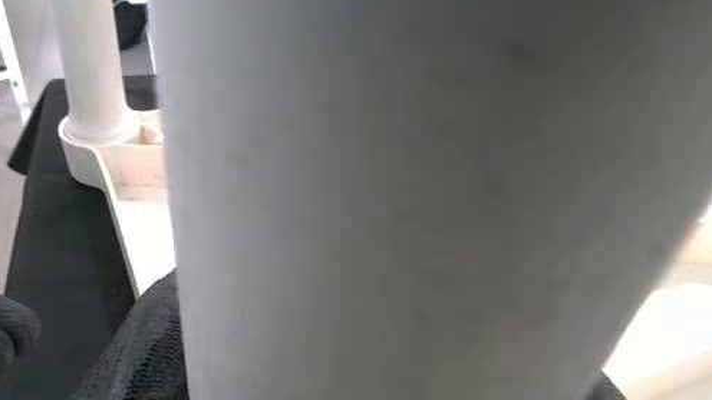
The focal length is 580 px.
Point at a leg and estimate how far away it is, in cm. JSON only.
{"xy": [429, 161], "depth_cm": 4.5}
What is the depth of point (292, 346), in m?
0.06
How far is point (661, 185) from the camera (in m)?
0.05
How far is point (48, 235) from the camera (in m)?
0.36
